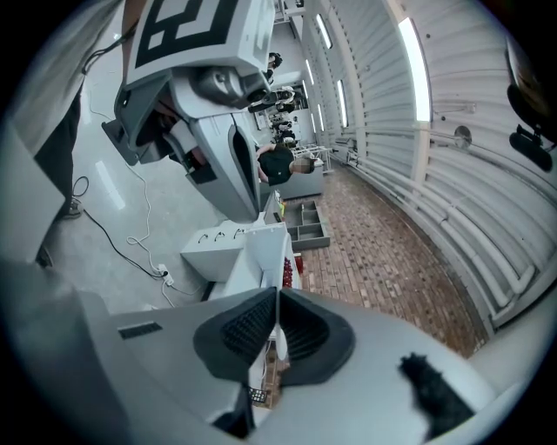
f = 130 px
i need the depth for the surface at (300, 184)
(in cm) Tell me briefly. Close to 222.8 centimeters.
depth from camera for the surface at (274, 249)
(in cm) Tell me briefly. It's 77.6 centimeters away.
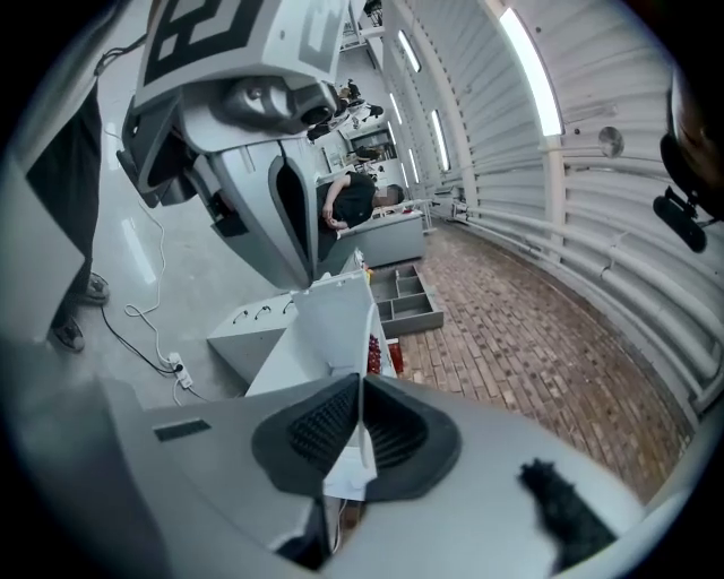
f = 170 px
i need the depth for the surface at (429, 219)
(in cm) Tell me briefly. Close to 321.8 centimeters.
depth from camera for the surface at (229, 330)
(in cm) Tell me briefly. It's 73.2 centimeters away.
